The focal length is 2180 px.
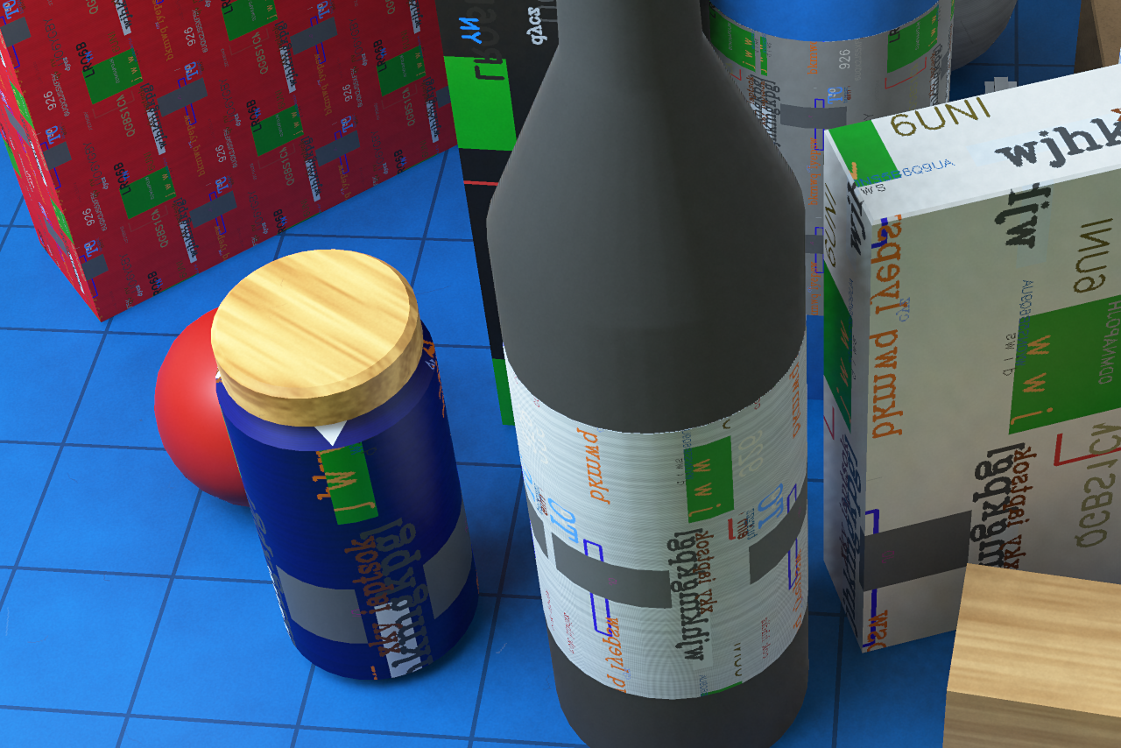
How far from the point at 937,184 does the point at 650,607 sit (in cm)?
13.3

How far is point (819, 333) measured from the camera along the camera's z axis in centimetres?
70.1

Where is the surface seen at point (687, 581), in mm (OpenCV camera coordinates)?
(33, 53, 561)

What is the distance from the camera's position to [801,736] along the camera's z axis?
2.083 feet

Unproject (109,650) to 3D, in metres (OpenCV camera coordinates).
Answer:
(-0.140, 0.086, 0.678)

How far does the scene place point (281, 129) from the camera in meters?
0.77

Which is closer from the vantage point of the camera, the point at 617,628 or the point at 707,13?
the point at 617,628

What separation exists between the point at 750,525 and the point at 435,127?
307mm

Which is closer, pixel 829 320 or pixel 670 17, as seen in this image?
pixel 670 17

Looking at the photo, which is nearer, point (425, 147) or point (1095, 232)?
point (1095, 232)

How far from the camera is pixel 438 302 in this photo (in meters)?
0.77

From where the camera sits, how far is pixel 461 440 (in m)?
0.73

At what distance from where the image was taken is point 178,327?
77.5 cm

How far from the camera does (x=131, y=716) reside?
0.66m

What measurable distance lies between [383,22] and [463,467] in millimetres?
167

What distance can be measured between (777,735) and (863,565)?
0.06m

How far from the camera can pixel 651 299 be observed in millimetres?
491

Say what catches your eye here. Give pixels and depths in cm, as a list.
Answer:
- jar (347,461): 58.3 cm
